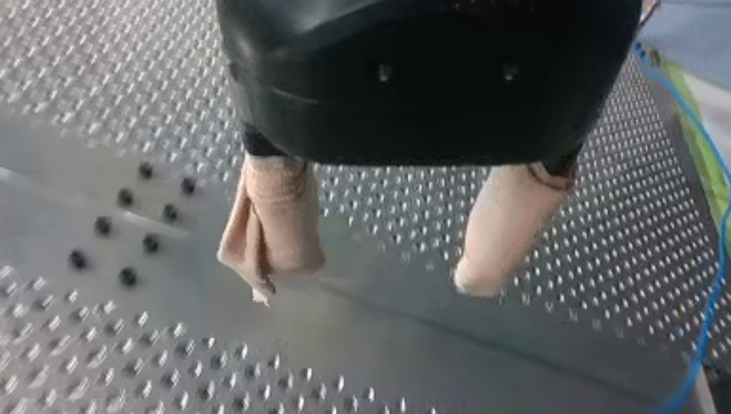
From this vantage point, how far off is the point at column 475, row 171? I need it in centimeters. 55.1 centimeters
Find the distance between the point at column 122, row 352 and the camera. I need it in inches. 12.5 inches
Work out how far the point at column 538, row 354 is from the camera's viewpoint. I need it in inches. 16.5 inches
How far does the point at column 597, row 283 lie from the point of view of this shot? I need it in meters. 0.498 meters
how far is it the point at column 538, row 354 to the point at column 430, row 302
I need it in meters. 0.087 meters
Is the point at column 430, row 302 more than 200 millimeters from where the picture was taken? yes
